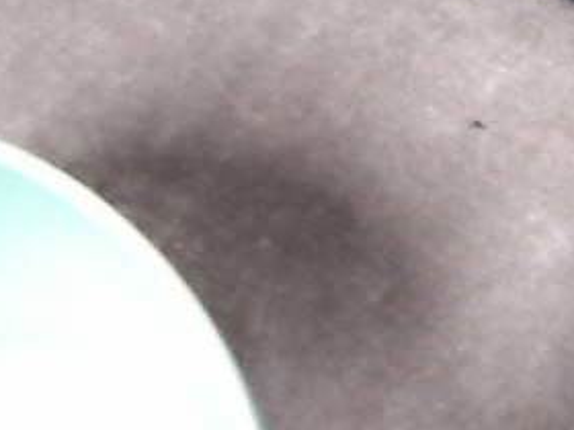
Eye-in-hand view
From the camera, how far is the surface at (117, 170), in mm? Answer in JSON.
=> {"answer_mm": 183}
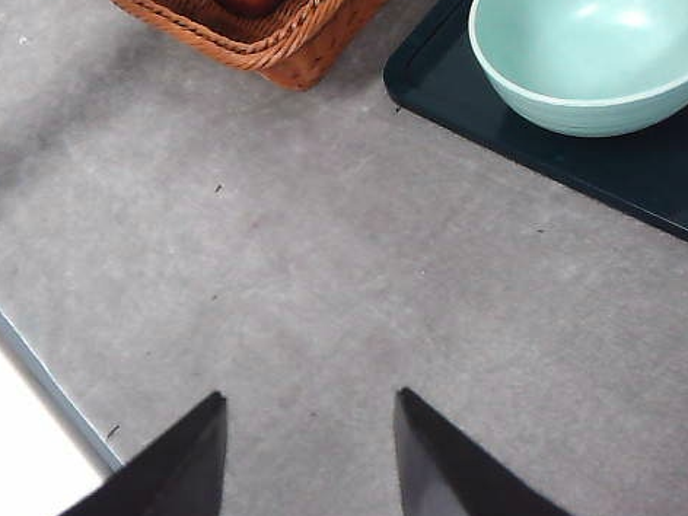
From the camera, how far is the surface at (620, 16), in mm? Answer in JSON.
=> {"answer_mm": 359}
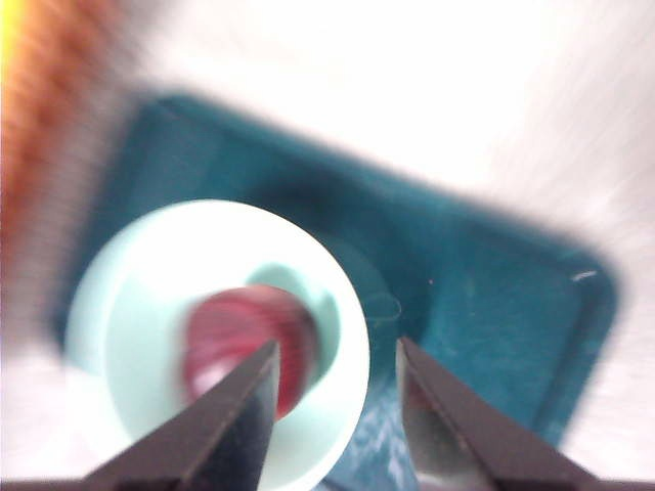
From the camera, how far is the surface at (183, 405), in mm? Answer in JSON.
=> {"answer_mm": 224}
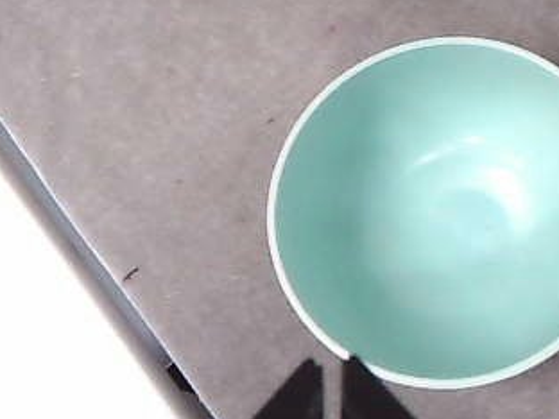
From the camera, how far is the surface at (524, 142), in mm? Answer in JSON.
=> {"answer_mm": 304}
